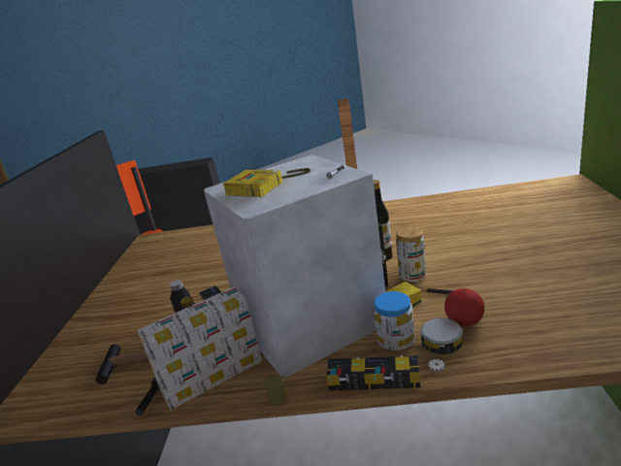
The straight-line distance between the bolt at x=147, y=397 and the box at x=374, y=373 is 18.2 inches.
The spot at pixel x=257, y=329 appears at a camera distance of 40.6 inches.
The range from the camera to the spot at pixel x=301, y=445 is 67.6 inches.
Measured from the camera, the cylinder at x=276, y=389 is 35.6 inches away.
